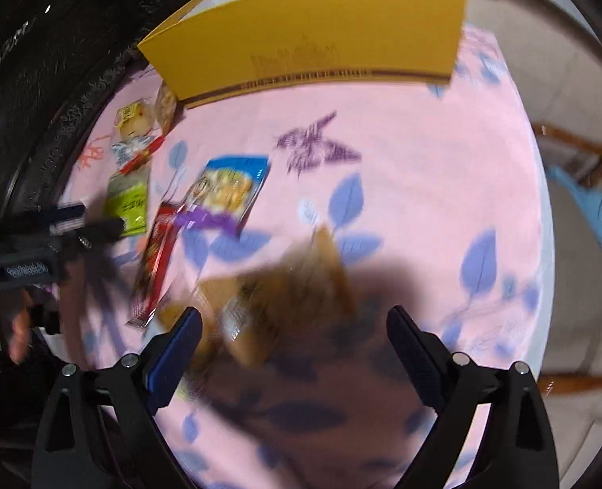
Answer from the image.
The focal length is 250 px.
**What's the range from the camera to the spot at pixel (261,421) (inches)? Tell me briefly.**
About 5.4 inches.

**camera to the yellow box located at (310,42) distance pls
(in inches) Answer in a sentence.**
It's 6.5 inches away.

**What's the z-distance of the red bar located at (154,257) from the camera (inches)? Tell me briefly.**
7.7 inches or so.

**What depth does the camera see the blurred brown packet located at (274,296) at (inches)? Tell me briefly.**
6.5 inches.

